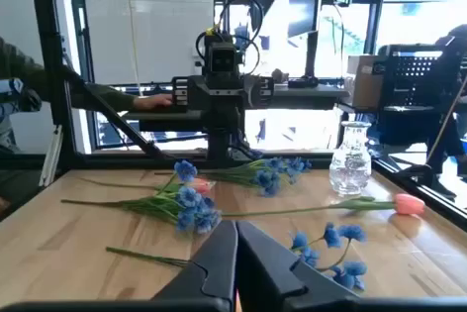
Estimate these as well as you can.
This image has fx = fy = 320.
the blue flower near 185,168 from gripper fingertips - 14.3in
